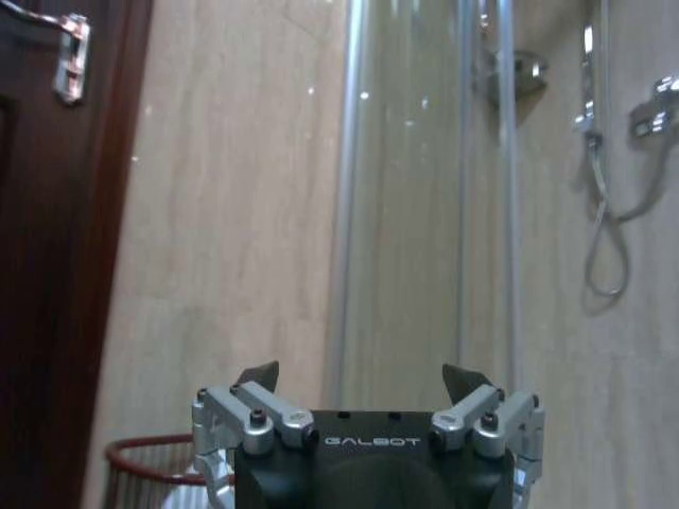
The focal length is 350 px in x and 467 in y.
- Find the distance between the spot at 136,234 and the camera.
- 0.629 m
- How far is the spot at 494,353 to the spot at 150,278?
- 0.624 m
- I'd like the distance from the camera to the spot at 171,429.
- 0.637 m
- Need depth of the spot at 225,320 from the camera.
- 0.717 m
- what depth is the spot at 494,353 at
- 0.593 m
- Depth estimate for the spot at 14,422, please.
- 0.584 m
